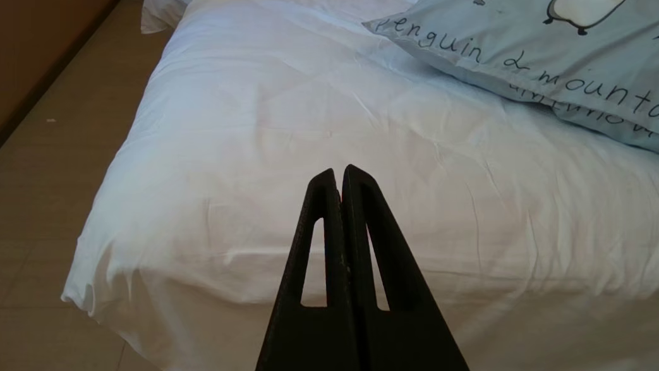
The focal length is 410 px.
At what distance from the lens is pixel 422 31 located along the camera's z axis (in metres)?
0.527

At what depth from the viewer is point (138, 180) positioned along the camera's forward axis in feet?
1.278

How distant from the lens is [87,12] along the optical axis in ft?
6.046

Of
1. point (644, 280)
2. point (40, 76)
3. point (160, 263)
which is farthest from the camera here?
point (40, 76)

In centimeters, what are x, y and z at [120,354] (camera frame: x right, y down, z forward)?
(-45.7, 37.1, 85.2)

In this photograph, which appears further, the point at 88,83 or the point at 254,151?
the point at 88,83

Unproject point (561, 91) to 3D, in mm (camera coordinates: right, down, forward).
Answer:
(261, -105, 482)

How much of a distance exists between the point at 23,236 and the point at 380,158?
1071 millimetres

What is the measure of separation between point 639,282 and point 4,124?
1.647 m

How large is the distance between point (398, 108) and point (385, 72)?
0.090m

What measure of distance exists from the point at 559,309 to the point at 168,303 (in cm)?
37.5

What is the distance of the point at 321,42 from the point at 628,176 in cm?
42.8

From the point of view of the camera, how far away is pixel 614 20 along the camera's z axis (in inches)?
18.13

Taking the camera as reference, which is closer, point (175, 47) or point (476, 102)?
point (476, 102)

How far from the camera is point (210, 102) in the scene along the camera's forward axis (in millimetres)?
484

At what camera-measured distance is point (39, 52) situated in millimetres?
1485

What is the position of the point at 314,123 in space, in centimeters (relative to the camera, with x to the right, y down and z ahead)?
(-1.8, -6.9, 46.6)

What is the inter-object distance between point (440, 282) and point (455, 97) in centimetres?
26.2

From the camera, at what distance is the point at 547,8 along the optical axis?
1.595 ft

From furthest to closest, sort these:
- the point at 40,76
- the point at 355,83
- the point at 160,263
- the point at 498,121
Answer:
the point at 40,76 > the point at 355,83 > the point at 498,121 > the point at 160,263

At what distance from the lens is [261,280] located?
367 mm

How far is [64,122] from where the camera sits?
4.496ft

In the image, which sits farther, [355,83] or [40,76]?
[40,76]
